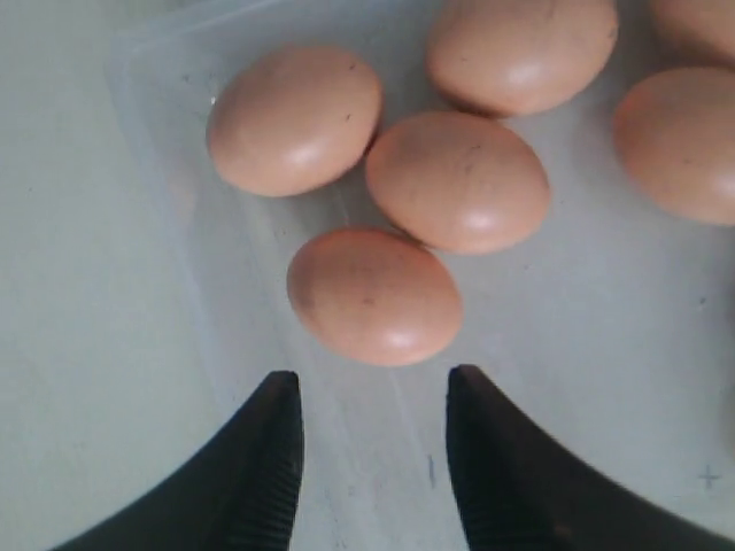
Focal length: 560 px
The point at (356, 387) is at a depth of 222 mm.
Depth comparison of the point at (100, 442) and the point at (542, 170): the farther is the point at (100, 442).
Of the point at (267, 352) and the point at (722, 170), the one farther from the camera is the point at (267, 352).
